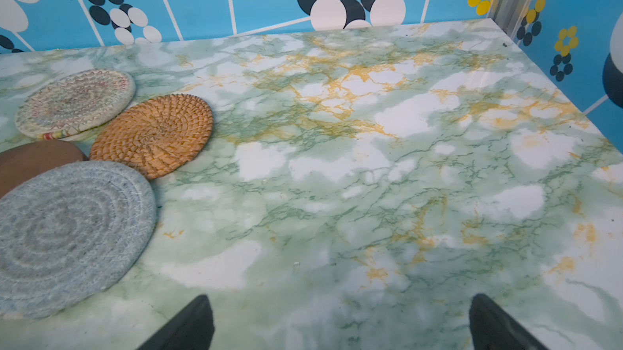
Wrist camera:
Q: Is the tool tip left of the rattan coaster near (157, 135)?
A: no
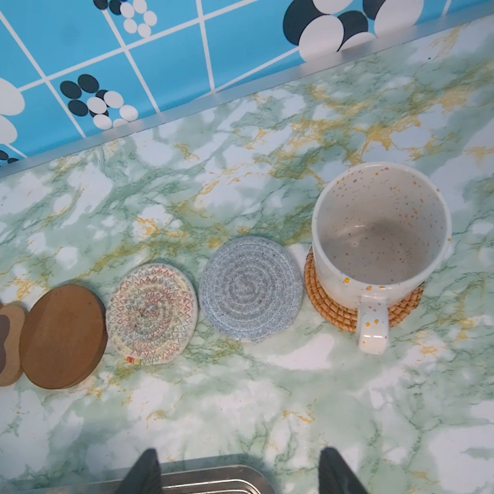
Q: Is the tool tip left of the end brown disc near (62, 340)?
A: no
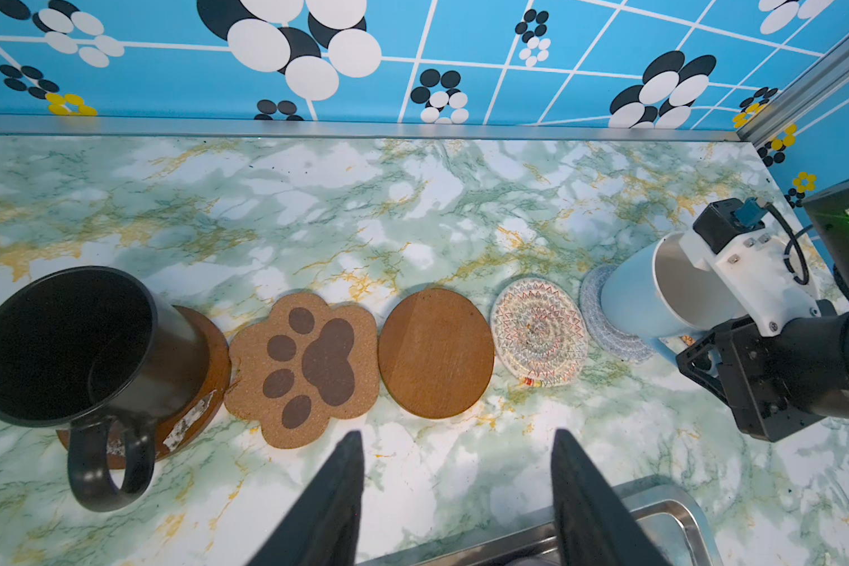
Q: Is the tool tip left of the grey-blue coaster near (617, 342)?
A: yes
